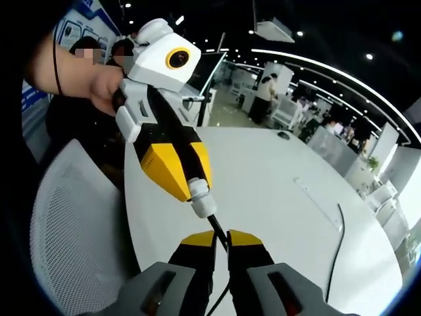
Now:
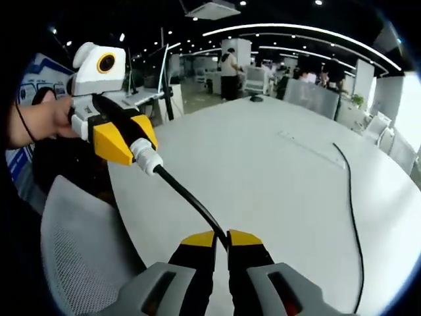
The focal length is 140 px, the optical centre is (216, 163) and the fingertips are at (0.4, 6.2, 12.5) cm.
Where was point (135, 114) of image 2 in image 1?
[194, 139]
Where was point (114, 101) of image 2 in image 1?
[172, 107]
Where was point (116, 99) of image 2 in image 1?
[174, 105]
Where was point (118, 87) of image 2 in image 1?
[177, 89]
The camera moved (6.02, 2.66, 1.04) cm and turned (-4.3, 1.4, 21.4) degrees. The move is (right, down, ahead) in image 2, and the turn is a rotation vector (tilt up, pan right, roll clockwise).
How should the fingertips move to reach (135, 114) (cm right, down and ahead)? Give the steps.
In image 1: (194, 139)
Lens distortion: too large to triangulate
Depth by eye ≈ 13.1 cm
Right of the camera ≈ -9.2 cm
Down from the camera ≈ -5.5 cm
Offset = (right, down, depth) − fingertips = (-9.2, -5.5, 13.1) − (0.4, 6.2, 12.5) = (-9.6, -11.7, 0.6) cm
If I closed now, would that point be between the fingertips? no
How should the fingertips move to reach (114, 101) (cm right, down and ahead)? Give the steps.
In image 1: (172, 107)
Lens distortion: too large to triangulate
Depth by eye ≈ 13.1 cm
Right of the camera ≈ -13.3 cm
Down from the camera ≈ -8.1 cm
Offset = (right, down, depth) − fingertips = (-13.3, -8.1, 13.1) − (0.4, 6.2, 12.5) = (-13.7, -14.3, 0.6) cm
If I closed now, would that point be between the fingertips? no
